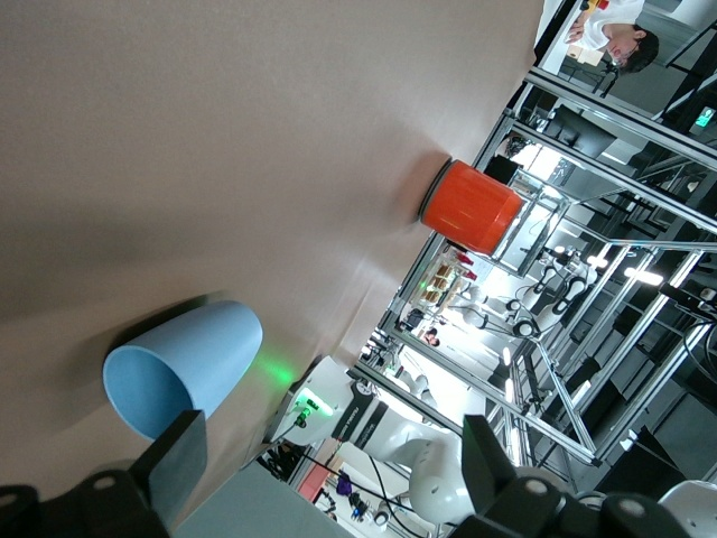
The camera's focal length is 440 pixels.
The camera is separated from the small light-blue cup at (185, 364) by 282 mm.
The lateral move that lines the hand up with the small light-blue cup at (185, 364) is 105 mm to the left.
